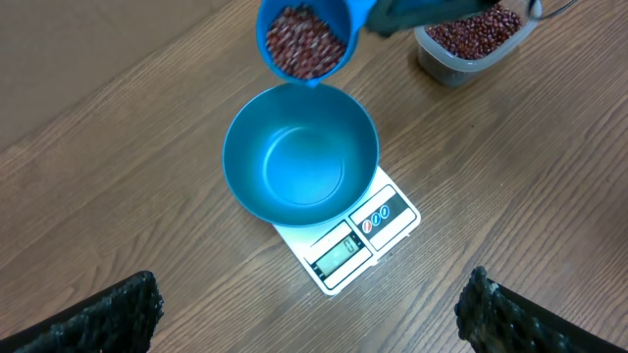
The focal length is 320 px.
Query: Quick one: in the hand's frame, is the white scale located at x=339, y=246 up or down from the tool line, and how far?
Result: Down: 0.173 meters.
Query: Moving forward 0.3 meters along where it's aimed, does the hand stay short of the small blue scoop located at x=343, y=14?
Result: No.
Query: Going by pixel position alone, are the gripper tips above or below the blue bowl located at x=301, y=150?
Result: Below.
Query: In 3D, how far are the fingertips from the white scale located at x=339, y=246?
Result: 0.297 meters.
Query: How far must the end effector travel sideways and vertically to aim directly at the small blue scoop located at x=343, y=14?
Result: Right: 0.023 meters, up: 0.078 meters.
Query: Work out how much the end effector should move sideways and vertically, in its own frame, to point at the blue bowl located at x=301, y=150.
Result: Left: 0.018 meters, down: 0.078 meters.
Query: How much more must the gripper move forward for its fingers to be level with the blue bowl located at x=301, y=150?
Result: 0.315 meters.
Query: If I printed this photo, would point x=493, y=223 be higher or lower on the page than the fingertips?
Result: Higher.
